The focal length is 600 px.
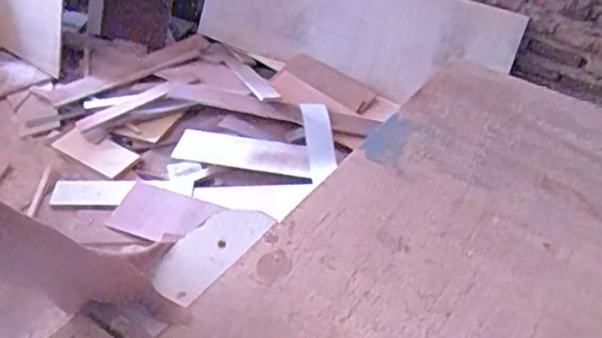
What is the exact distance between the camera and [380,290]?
673 mm

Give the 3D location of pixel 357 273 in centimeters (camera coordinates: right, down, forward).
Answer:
(6.4, 11.9, 68.9)

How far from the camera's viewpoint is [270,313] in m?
0.64

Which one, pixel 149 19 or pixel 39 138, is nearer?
pixel 39 138

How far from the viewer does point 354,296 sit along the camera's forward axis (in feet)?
2.18

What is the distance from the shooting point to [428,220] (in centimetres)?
74.1

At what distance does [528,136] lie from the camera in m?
0.89

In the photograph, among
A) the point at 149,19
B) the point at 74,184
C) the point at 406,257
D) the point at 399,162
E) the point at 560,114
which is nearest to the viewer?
the point at 406,257

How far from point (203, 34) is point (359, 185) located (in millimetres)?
1587

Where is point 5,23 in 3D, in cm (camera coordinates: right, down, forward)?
(-103.4, -51.0, 211.5)

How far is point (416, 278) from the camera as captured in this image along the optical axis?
0.69m

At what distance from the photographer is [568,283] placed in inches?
27.23

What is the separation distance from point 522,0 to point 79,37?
4.956ft

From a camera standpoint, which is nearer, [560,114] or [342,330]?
[342,330]

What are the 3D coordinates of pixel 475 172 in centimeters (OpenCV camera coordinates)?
(23.3, 0.5, 80.8)

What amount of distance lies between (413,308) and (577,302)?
0.599ft

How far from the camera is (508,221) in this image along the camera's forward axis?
759mm

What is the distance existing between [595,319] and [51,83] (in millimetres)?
1887

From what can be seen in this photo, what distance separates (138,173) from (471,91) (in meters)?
1.12

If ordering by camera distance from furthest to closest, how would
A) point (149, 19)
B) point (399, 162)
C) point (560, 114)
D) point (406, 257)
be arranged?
point (149, 19)
point (560, 114)
point (399, 162)
point (406, 257)

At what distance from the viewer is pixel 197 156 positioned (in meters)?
1.81

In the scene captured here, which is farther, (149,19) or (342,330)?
(149,19)

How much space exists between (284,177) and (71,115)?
73.3cm
